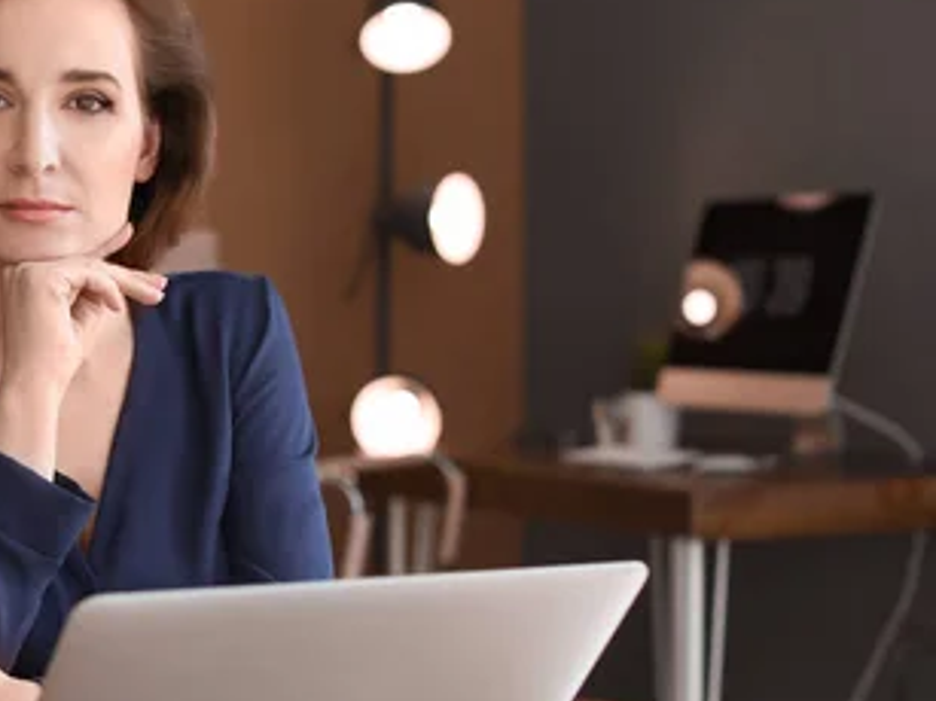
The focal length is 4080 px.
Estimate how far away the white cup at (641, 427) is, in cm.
587.8
